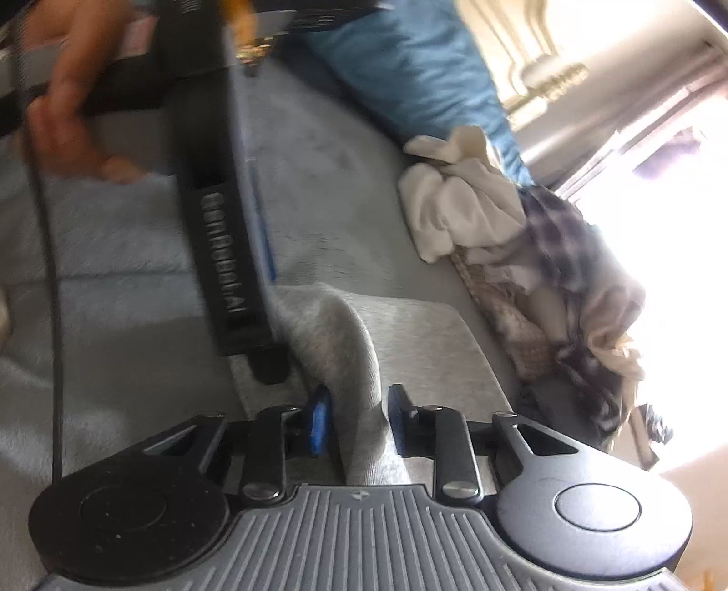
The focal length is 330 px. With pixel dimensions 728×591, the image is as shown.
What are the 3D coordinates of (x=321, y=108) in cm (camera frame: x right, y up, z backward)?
(-5.5, 29.7, -42.9)

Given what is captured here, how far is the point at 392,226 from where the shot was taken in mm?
386

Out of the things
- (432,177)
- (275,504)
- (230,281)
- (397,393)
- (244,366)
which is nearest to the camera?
(275,504)

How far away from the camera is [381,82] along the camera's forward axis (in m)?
0.466

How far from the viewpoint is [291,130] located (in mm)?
335

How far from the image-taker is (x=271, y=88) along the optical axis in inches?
14.09

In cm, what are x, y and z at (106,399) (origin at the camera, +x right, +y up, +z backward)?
(-10.8, -3.7, -11.1)

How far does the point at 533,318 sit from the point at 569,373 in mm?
102

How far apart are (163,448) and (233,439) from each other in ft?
0.070

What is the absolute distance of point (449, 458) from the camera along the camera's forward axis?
0.069m

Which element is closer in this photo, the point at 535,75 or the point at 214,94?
the point at 214,94

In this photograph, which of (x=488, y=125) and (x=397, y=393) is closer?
(x=397, y=393)

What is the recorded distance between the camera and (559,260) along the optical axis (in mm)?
402

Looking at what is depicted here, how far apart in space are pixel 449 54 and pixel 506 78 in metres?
0.848

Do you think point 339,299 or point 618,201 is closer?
point 339,299

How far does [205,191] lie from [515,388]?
1.431 ft

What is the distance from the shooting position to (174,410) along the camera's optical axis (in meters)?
0.132

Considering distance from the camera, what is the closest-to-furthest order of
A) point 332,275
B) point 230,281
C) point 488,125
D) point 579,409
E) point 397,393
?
point 230,281
point 397,393
point 332,275
point 579,409
point 488,125

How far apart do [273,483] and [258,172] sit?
0.849ft

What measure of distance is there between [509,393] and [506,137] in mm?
660

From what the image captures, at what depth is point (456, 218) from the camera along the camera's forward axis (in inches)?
16.52

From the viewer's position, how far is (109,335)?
4.92 inches

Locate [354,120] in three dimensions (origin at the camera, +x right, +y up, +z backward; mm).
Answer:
(-9, 312, -491)
